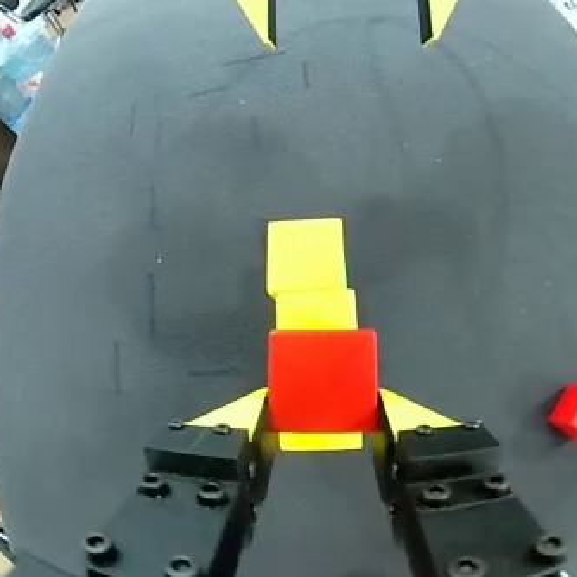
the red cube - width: 3.3 cm
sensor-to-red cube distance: 10.5 cm
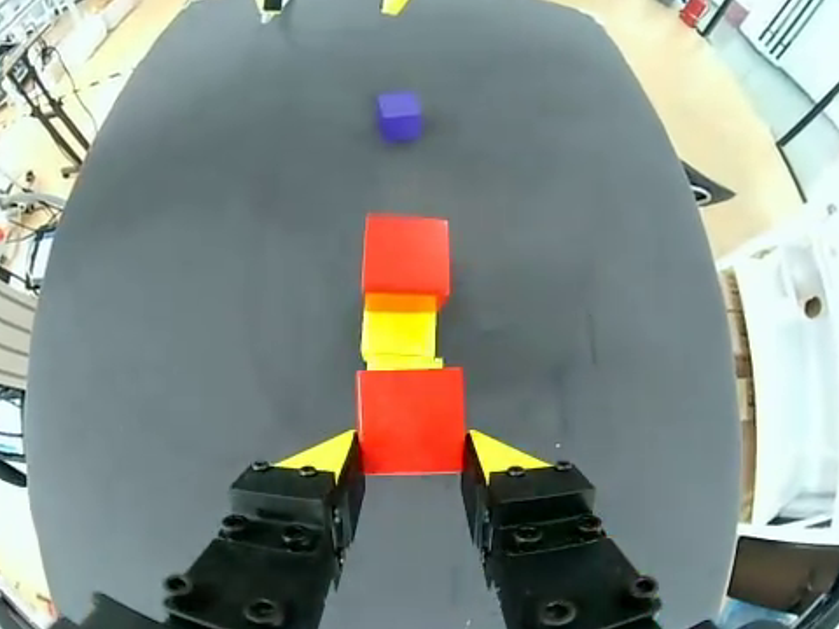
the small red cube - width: 3.2 cm
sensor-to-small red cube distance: 10.5 cm
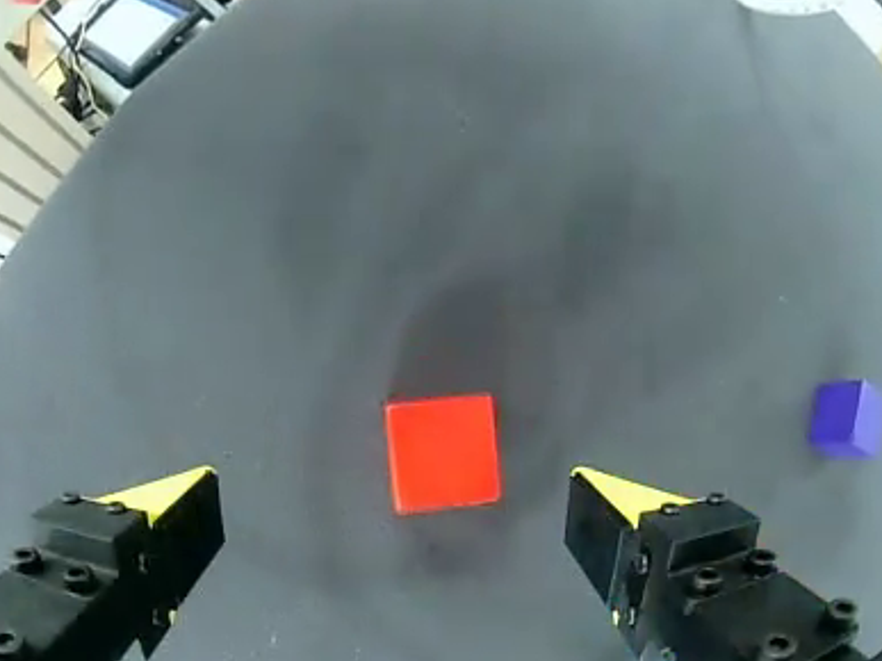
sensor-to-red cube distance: 12.6 cm
